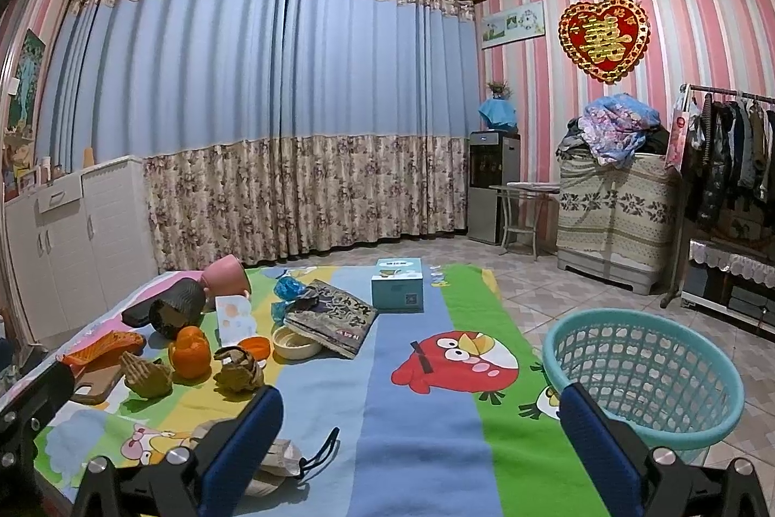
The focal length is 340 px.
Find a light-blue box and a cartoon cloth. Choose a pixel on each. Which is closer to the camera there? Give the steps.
Light-blue box: at (398, 284), depth ≈ 45.5 cm
Cartoon cloth: at (419, 474), depth ≈ 19.8 cm
Depths: 19.8 < 45.5
Closer: cartoon cloth
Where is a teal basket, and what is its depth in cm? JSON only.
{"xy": [644, 371], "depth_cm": 38.7}
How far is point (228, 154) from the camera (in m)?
1.971
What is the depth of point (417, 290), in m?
0.458
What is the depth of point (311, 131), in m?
2.280
